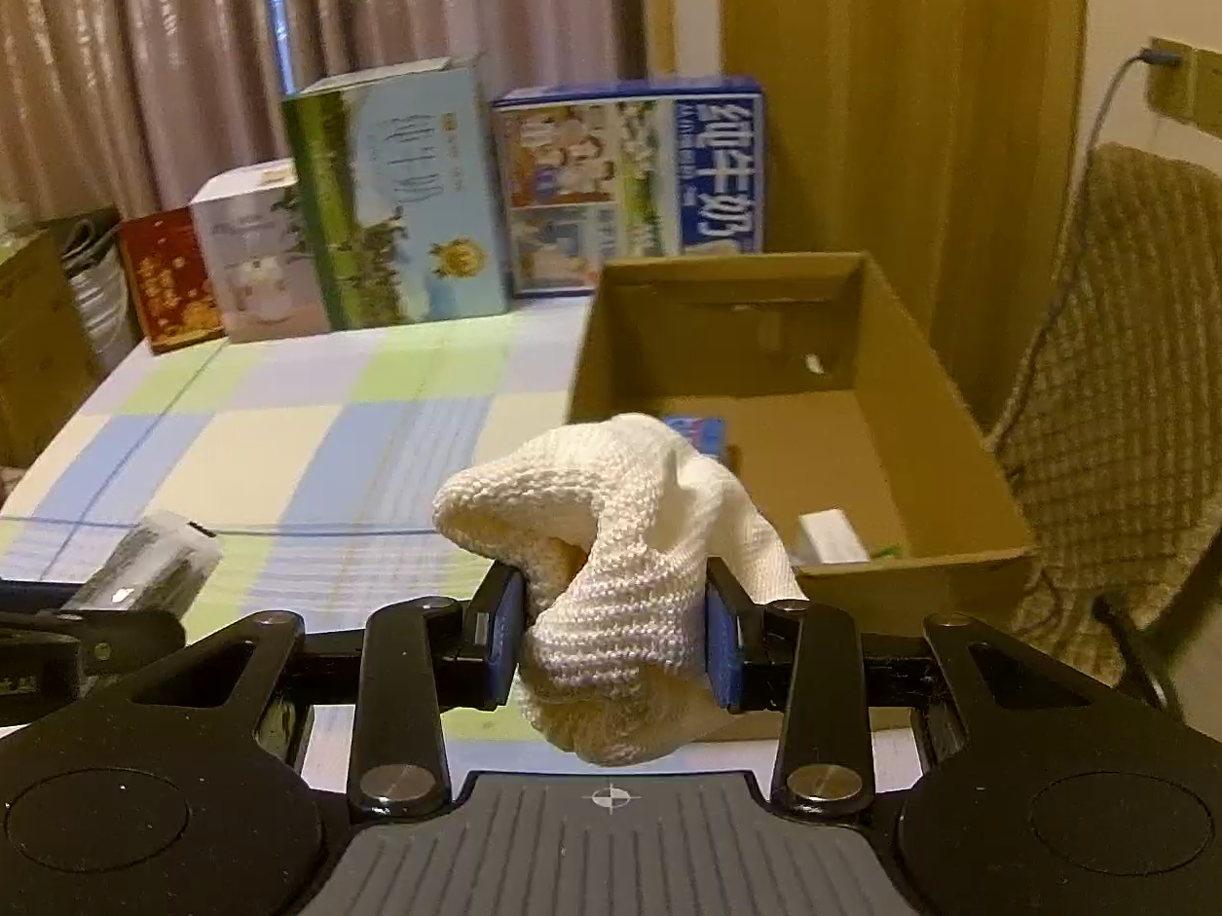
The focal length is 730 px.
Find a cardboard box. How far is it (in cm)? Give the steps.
Pixel: (613, 170)
Edges: (504, 194), (763, 173)
Size in pixels = sqrt((763 - 504)^2 + (194 - 173)^2) = 260 px
Actual size ≈ 27.5 cm
Depth = focal length * actual size / size in pixels = 730 * 27.5 / 260 = 77.2 cm
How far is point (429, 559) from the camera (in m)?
0.487
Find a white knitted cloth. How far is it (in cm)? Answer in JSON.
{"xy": [613, 517], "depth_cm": 11.9}
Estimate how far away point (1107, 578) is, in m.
0.695
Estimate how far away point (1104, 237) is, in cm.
71.2
